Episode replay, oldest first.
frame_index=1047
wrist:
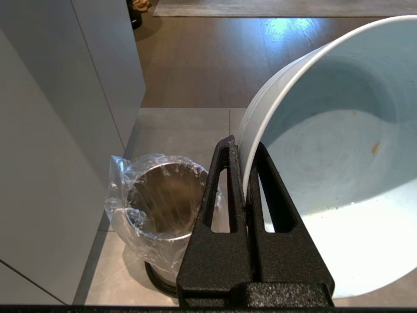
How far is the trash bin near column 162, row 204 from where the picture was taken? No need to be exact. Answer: 67 cm
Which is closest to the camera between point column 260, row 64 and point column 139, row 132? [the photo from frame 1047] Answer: point column 139, row 132
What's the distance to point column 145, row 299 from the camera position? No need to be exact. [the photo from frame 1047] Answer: 73 cm
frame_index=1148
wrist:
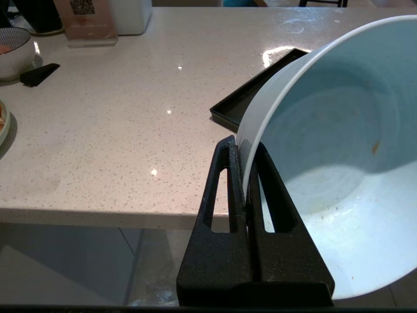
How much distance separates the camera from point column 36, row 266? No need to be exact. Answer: 50 cm
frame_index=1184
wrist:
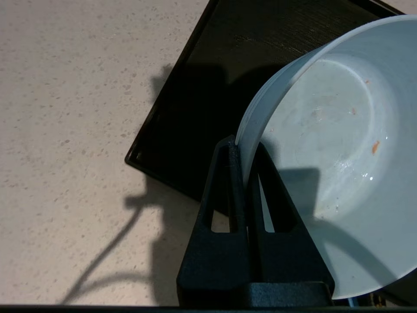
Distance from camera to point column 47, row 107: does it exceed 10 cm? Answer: yes
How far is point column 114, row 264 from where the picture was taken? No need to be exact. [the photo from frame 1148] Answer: 84 cm
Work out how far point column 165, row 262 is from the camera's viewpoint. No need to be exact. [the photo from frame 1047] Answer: 55 cm
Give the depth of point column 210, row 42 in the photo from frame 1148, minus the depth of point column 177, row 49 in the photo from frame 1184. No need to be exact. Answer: 31 cm
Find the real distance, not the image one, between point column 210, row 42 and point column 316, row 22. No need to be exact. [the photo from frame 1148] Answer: 26 cm
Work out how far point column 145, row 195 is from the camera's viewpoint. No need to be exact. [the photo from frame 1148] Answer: 34 cm
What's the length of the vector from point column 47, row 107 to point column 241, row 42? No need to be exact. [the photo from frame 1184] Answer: 20 cm
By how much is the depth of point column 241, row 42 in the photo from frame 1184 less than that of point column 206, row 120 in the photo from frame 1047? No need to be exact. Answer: 91 cm
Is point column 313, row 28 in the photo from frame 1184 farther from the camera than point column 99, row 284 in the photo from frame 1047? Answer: no
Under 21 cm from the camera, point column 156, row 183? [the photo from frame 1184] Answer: no
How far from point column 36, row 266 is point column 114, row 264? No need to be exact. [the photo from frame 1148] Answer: 36 cm
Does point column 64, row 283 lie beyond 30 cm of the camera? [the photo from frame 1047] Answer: yes
